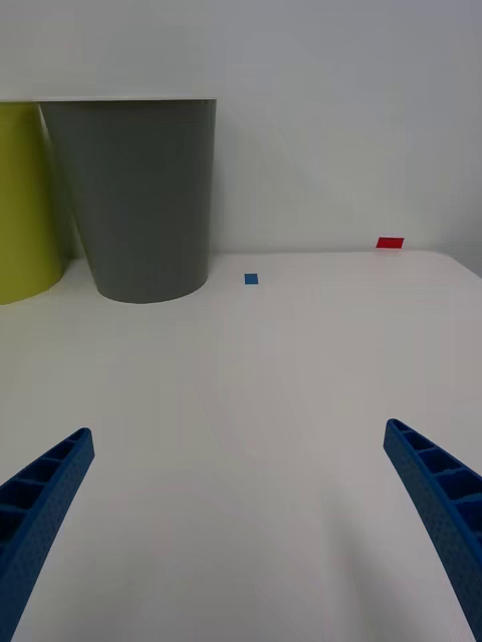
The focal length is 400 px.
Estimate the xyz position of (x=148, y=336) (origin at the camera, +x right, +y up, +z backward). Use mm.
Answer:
(-97, -14, -431)

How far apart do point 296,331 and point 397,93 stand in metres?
0.385

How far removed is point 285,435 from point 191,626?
14.1 centimetres

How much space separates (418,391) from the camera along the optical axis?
346 millimetres

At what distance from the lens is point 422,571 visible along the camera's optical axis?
0.214 meters

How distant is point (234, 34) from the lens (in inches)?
19.96

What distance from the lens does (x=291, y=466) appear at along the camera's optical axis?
277mm

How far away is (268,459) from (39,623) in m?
0.158

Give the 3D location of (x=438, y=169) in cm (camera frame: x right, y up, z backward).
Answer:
(31.0, 23.9, -60.3)

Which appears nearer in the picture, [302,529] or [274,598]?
[274,598]

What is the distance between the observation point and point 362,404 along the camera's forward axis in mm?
332

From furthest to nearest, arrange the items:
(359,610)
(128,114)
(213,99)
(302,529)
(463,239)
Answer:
(463,239)
(213,99)
(128,114)
(302,529)
(359,610)

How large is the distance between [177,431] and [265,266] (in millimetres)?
361

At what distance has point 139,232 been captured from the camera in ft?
1.473

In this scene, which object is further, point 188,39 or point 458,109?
point 458,109

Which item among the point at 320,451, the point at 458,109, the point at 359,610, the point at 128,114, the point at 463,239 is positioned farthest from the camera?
the point at 463,239

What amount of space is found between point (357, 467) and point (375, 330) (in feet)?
0.659

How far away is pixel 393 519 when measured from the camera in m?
0.241

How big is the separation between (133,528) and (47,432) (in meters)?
0.115

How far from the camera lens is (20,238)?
1.575 ft

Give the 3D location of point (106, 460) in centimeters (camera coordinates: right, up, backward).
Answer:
(-9.3, -9.8, -28.1)

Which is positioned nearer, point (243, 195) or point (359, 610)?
point (359, 610)

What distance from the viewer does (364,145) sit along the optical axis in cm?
58.2
